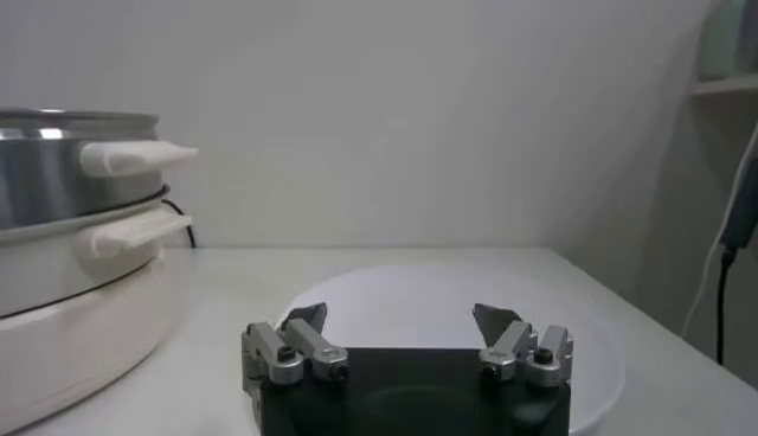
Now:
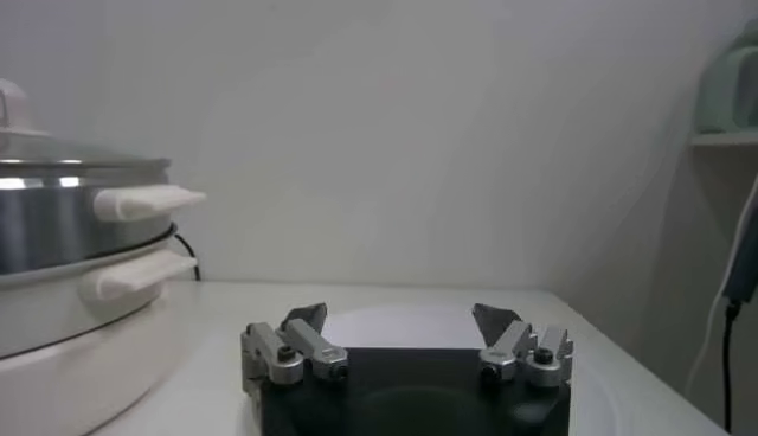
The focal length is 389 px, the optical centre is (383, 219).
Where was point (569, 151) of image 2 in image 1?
[567, 103]
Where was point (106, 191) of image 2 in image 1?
[92, 144]
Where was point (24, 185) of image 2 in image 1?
[2, 136]
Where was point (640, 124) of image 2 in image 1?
[640, 74]
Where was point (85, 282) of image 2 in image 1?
[79, 240]
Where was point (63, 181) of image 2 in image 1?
[44, 133]
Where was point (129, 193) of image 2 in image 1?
[117, 147]
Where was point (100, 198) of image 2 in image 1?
[86, 151]
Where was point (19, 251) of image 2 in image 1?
[5, 207]
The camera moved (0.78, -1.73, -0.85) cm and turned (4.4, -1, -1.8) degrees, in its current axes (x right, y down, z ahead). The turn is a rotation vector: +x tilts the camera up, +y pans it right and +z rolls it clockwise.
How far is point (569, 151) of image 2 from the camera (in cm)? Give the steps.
In image 1: (567, 103)
Lens distortion: small
Corrected for the turn = (567, 103) rotated by (-4.4, 1, 1.8) degrees = (575, 140)
Shift in y = 140 − 151 = -11 px
Pixels from centre = 140 − 219 = -79 px
Depth = (focal length × move down − pixels from centre × move ahead) ÷ shift = (389 × (-1.73) − (-79) × (-0.85)) ÷ (-11) = (-672.97 − 67.15) ÷ (-11) = -740.12 ÷ (-11) = 67.3 cm
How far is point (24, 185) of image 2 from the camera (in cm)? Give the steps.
In image 1: (2, 136)
Lens distortion: small
Corrected for the turn = (2, 136) rotated by (-4.4, 1, 1.8) degrees = (23, 156)
Shift in y = 156 − 185 = -29 px
Pixels from centre = 156 − 219 = -63 px
Depth = (focal length × move down − pixels from centre × move ahead) ÷ shift = (389 × (-1.73) − (-63) × (-0.85)) ÷ (-29) = (-672.97 − 53.55) ÷ (-29) = -726.52 ÷ (-29) = 25.1 cm
